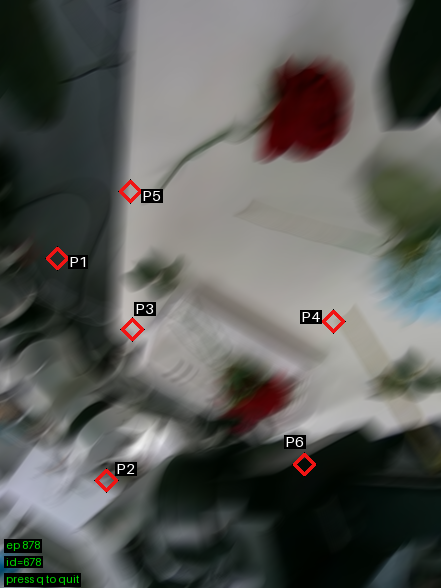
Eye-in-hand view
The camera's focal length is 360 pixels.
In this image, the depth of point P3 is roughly 101.7 cm.
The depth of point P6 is 17.9 cm.
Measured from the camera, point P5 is 60.4 cm away.
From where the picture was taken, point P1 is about 257.7 cm away.
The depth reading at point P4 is 62.6 cm.
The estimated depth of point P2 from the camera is 270.7 cm.
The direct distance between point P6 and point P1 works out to 271.4 cm.
